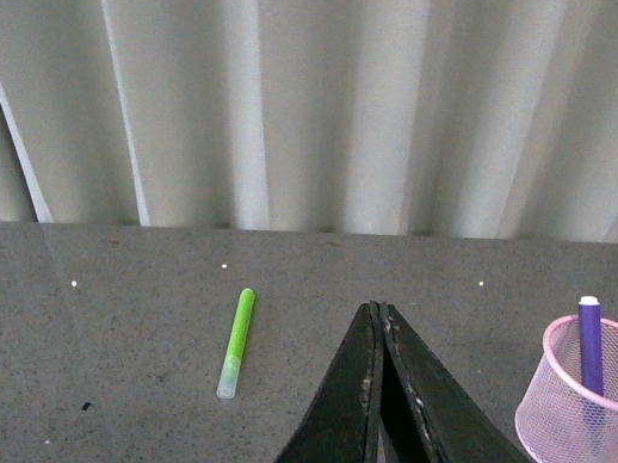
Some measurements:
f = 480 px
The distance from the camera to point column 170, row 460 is 36.8 cm.
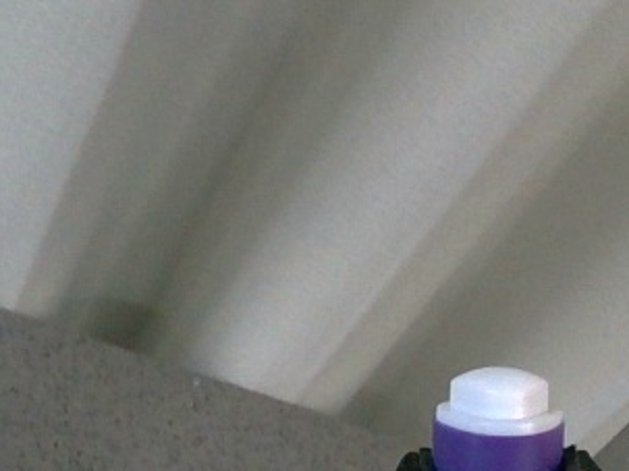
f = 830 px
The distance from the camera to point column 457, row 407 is 9.0 cm.
